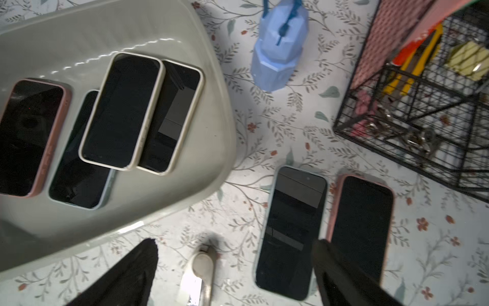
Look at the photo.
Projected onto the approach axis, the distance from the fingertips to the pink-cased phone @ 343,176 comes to 0.137 metres.
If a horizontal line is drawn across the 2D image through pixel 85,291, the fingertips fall above it.
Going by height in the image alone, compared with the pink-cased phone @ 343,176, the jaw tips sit lower.
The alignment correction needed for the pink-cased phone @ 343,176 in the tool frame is 0.145 metres right and 0.048 metres down.
